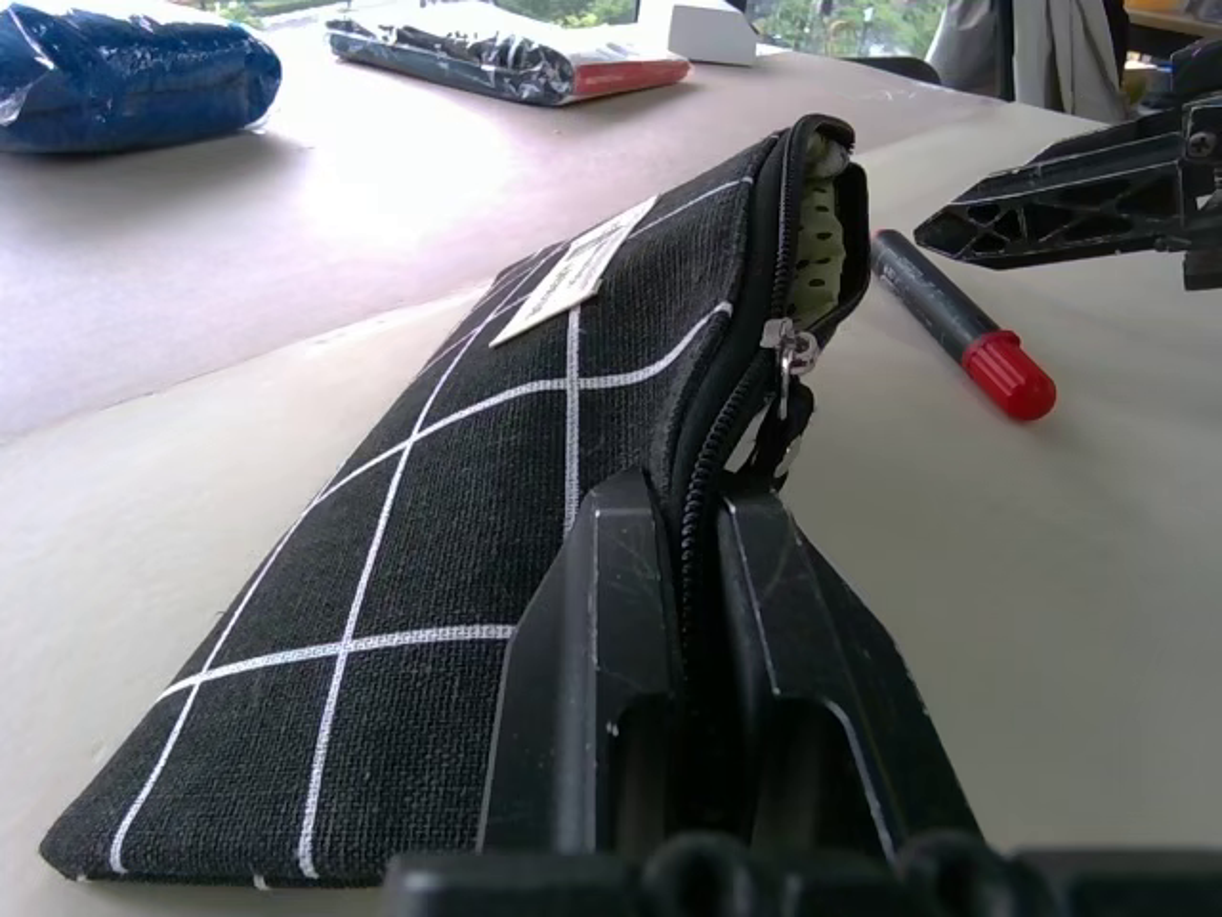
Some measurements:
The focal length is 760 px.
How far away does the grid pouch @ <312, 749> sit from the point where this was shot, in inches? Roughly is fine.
4 inches.
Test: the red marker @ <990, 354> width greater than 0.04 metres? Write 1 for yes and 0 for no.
0
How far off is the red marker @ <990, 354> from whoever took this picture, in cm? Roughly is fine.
25 centimetres.
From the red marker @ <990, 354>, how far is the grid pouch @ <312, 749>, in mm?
232 millimetres.
